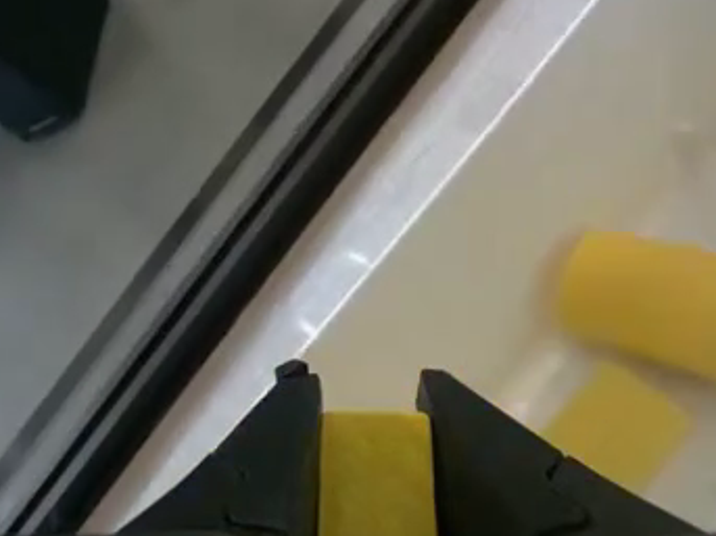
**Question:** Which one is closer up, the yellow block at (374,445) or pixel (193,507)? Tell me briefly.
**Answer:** Looking at the yellow block at (374,445) and pixel (193,507), the camera sits closer to pixel (193,507).

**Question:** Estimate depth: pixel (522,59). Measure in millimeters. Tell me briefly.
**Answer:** The camera is separated from pixel (522,59) by 258mm.

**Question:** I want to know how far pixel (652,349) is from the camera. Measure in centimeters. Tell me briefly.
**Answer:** The z-distance from the camera to pixel (652,349) is 16.7cm.

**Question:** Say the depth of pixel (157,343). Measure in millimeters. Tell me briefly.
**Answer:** Relative to the camera, pixel (157,343) sits at a depth of 263mm.

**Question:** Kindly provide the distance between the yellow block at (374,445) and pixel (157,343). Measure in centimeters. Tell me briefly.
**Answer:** The actual distance between the yellow block at (374,445) and pixel (157,343) is close to 19.2cm.

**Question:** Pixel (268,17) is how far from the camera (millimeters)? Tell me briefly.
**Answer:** The camera is separated from pixel (268,17) by 1793mm.

